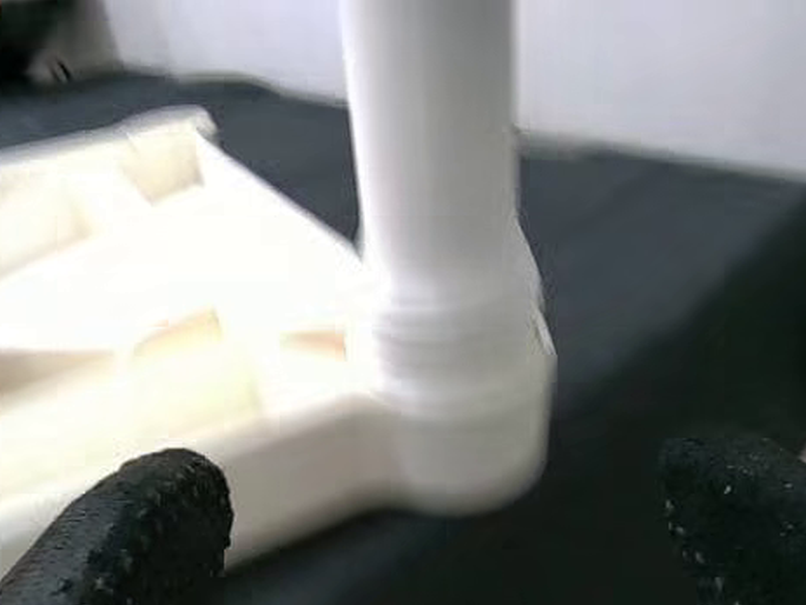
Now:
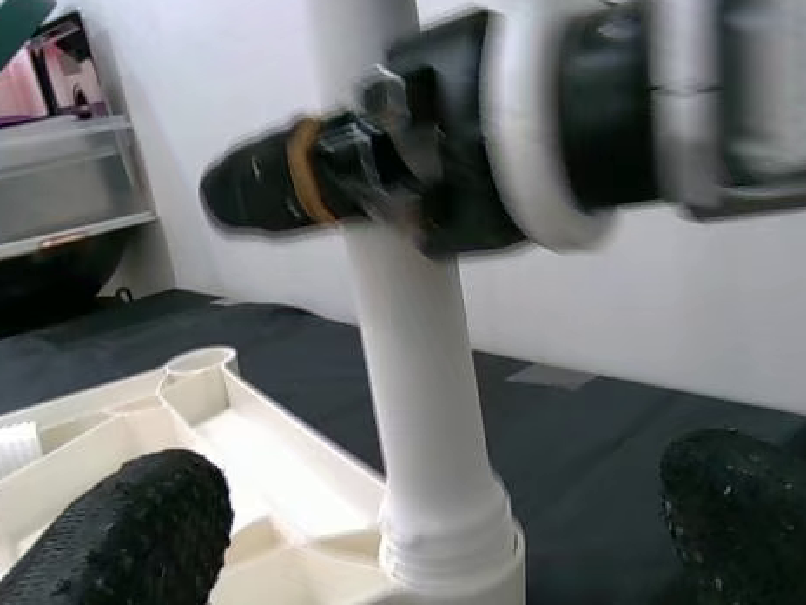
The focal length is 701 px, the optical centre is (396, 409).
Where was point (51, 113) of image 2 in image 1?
out of view
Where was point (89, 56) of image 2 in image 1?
out of view
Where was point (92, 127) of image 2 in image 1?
out of view
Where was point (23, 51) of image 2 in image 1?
out of view
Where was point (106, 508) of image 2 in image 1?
on the gripper
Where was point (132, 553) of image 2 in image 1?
on the gripper
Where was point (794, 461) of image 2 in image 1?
on the gripper
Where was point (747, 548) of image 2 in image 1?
on the gripper
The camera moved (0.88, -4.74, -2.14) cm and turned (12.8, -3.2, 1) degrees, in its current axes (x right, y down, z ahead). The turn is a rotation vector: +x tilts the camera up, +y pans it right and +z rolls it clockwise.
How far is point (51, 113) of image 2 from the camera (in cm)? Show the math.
Match in image 1: out of view, so can't triangulate
Estimated depth: about 91.7 cm
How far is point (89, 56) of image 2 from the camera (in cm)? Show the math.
Match in image 1: out of view, so can't triangulate
Estimated depth: about 87.3 cm
